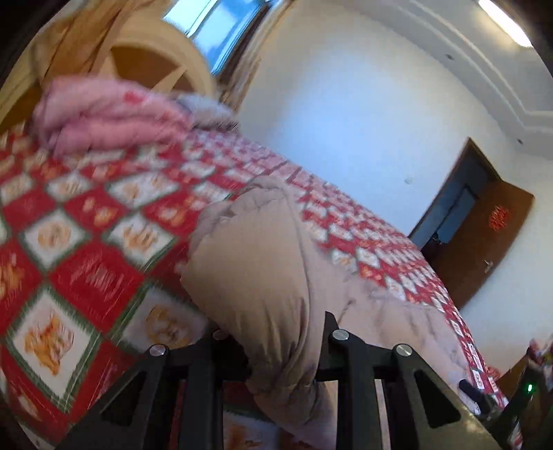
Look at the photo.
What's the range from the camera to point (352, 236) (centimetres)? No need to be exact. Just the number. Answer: 71
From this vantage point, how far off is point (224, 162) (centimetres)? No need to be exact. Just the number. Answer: 71
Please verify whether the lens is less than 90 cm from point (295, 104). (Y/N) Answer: N
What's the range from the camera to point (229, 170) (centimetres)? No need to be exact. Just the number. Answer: 65
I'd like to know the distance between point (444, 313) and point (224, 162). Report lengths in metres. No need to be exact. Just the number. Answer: 1.00
